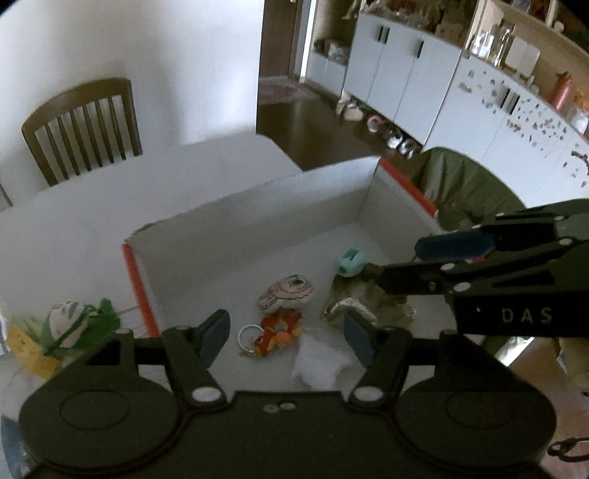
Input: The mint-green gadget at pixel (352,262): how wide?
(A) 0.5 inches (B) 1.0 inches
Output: (B)
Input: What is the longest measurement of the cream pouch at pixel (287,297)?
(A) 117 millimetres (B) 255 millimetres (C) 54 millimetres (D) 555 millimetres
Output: (C)
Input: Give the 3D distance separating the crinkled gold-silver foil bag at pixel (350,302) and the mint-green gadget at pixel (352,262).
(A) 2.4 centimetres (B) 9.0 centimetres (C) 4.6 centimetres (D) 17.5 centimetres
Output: (C)
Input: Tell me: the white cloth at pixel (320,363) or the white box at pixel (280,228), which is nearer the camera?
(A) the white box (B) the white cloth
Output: (B)
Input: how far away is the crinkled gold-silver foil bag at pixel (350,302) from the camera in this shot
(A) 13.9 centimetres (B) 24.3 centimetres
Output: (B)
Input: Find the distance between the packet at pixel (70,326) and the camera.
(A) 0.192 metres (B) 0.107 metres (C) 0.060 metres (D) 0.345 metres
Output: (A)
